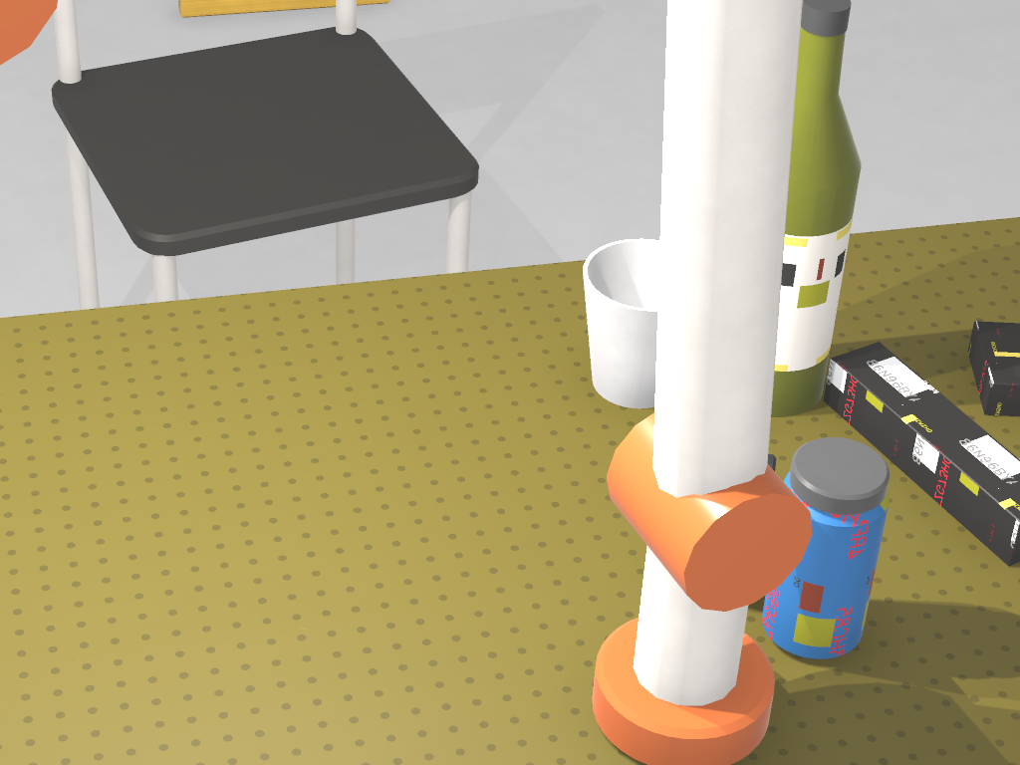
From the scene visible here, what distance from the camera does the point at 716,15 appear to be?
958 mm

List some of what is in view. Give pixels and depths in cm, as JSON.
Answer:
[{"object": "jar", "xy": [835, 550], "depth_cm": 125.4}]

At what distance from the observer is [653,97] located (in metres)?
3.745

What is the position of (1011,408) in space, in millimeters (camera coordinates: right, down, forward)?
(351, 18, 1514)

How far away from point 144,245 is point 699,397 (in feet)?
4.981

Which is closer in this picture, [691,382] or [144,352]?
[691,382]

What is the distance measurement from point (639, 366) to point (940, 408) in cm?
20.4

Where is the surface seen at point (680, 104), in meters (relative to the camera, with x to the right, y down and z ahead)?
(0.079, -0.128, 0.999)

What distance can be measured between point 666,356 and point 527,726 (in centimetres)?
27.8

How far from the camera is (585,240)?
11.072 ft

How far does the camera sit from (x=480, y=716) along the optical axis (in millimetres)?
1263

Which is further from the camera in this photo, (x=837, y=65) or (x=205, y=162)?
(x=205, y=162)

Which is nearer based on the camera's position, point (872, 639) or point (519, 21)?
point (872, 639)

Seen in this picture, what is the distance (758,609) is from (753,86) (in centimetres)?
46.3

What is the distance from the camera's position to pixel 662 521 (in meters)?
1.148

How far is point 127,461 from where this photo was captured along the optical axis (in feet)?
4.699

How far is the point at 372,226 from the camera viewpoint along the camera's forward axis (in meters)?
3.377

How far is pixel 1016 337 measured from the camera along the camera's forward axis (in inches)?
60.88
